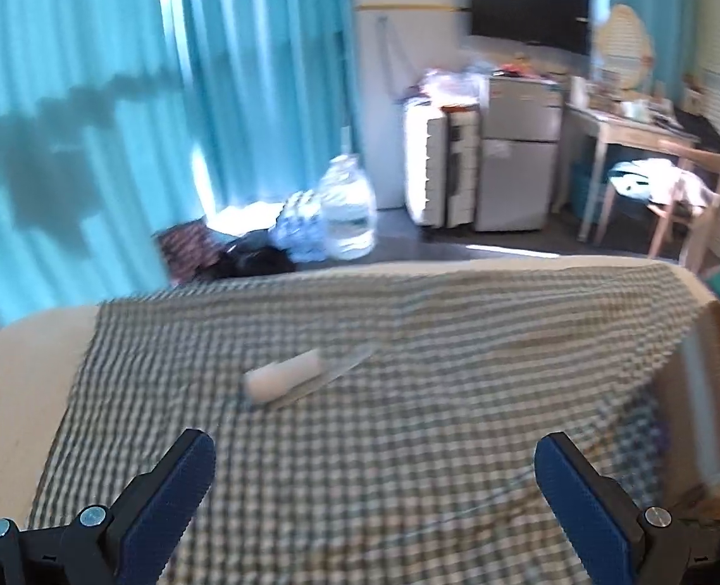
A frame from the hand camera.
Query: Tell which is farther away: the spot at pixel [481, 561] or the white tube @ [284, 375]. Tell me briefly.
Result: Farther: the white tube @ [284, 375]
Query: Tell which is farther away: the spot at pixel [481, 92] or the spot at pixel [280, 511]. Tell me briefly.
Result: Farther: the spot at pixel [481, 92]
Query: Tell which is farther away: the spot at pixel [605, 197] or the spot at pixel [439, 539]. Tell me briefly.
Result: Farther: the spot at pixel [605, 197]
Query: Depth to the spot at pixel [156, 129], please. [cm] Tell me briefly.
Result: 154.0 centimetres.
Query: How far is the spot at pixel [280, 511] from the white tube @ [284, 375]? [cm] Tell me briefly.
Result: Estimated: 16.0 centimetres.
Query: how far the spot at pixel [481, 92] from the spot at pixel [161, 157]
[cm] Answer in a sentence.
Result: It comes to 150.4 centimetres.
